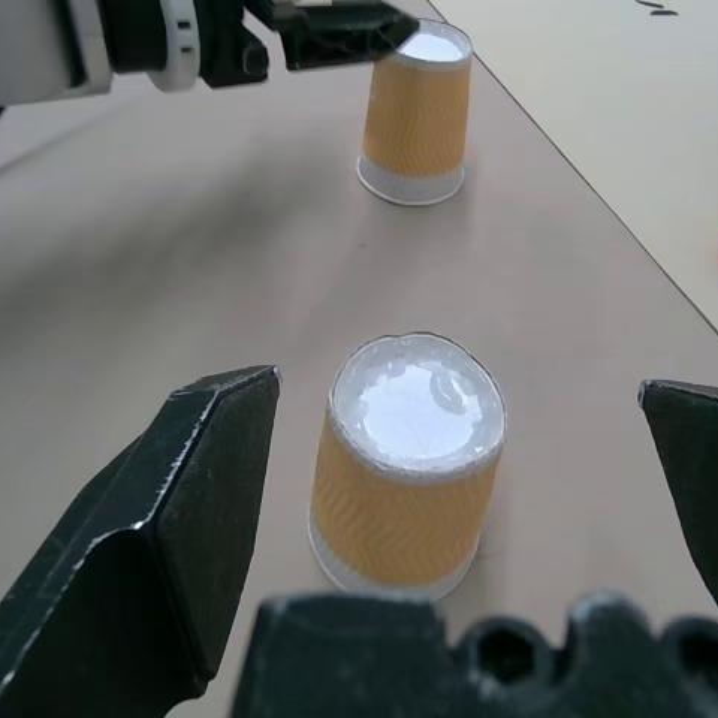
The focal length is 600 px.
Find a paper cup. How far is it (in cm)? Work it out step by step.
Location: (415, 138)
Opposite edges: (369, 109), (467, 115)
Apparent span = √((467 − 369)² + (115 − 109)²) = 98 px
True span ≈ 5.7 cm
Distance from the camera = focal length × true span / apparent span = 600 × 5.7 / 98 = 34.9 cm
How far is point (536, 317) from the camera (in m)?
0.323
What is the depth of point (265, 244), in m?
0.329
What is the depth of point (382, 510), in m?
0.177
